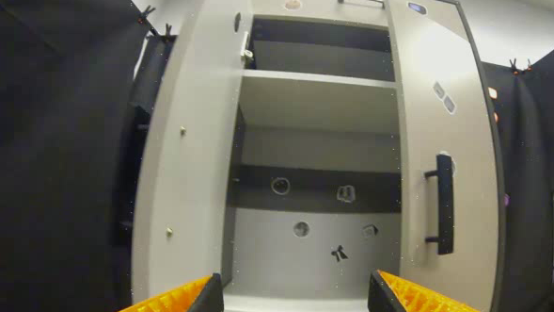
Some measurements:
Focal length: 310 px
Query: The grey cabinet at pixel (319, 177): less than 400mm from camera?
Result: no
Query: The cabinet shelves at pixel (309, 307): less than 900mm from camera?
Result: yes
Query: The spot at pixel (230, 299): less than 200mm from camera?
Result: no
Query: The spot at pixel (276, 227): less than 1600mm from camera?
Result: yes
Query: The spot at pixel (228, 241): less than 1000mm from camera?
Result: yes
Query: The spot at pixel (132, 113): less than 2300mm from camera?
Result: yes
